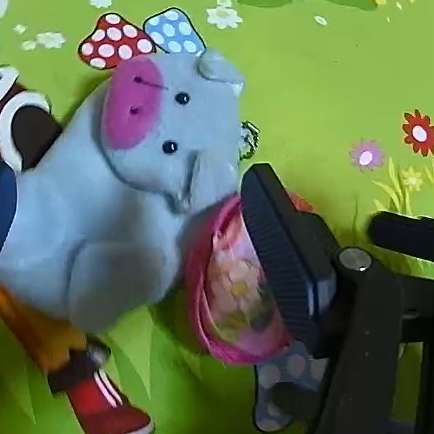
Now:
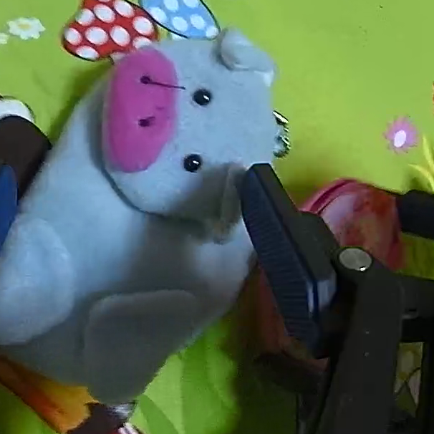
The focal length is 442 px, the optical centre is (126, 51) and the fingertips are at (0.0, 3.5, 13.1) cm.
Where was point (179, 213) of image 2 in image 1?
[156, 186]
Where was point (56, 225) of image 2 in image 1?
[59, 183]
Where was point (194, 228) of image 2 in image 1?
[167, 198]
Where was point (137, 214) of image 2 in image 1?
[122, 183]
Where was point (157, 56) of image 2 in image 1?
[149, 63]
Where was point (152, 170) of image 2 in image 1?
[137, 149]
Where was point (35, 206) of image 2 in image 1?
[43, 170]
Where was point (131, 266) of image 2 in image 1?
[114, 220]
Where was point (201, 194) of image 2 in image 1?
[175, 172]
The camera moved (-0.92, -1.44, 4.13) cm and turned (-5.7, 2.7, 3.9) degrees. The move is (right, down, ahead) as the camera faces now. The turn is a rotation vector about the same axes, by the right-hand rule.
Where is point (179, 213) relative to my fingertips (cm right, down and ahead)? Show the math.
Match in image 1: (156, 186)
Lens distortion: significant, but it mostly cancels in the depth
Without the rotation = (156, 186) rotated by (5.7, -2.7, -3.9) degrees = (142, 137)
Parallax in y = 137 - 213 = -76 px
Pixels from centre = 137 - 51 = 86 px
Depth = (focal length * move down - pixels from centre * move ahead) / parallax = (442 * (-1.44) - 86 * 4.13) / (-76) = (-636.48 - 355.18) / (-76) = -991.66 / (-76) = 13.0 cm
Right of the camera ~ 1.6 cm
Down from the camera ~ 5.0 cm
Offset = (right, down, depth) - fingertips = (1.6, 5.0, 13.0) - (0.0, 3.5, 13.1) = (1.6, 1.5, -0.1) cm
Between the fingers? maybe
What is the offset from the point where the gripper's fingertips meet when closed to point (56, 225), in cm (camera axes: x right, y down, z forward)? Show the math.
Match in image 1: (59, 183)
Lens distortion: significant, but it mostly cancels in the depth
Without the rotation = (59, 183) rotated by (5.7, -2.7, -3.9) degrees = (47, 142)
Parallax in y = 142 - 225 = -83 px
Pixels from centre = 142 - 51 = 91 px
Depth = (focal length * move down - pixels from centre * move ahead) / parallax = (442 * (-1.44) - 91 * 4.13) / (-83) = (-636.48 - 375.83) / (-83) = -1012.31 / (-83) = 12.2 cm
Right of the camera ~ -2.0 cm
Down from the camera ~ 5.2 cm
Offset = (right, down, depth) - fingertips = (-2.0, 5.2, 12.2) - (0.0, 3.5, 13.1) = (-2.0, 1.7, -0.9) cm
Between the fingers? maybe
